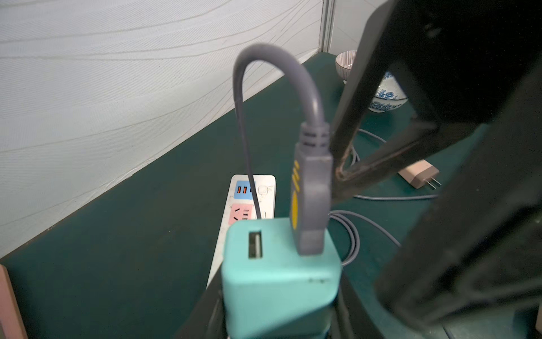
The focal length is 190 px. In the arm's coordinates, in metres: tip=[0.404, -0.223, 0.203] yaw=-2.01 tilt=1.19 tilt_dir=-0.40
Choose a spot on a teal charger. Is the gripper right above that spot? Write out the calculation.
Teal charger: at (278, 278)
Where the gripper would land: (268, 271)
Gap right in the image ≈ 0.007 m
Gap up in the image ≈ -0.012 m
Image right, in the arm's axes = (cos(yaw), sin(yaw)) = (cos(-2.01), sin(-2.01)) = (-0.425, -0.905)
Image up, in the arm's axes = (-sin(yaw), cos(yaw)) = (0.905, -0.425)
Move = gap right × image right + gap up × image up = 0.007 × (-0.425, -0.905) + (-0.012) × (0.905, -0.425) = (-0.014, -0.001) m
New position = tip + move = (0.404, -0.223) + (-0.014, -0.001) = (0.390, -0.224) m
Length of the move = √((-0.014)² + (-0.001)²) = 0.014 m
Lined up (within 0.02 m)? 0.014 < 0.02, so yes
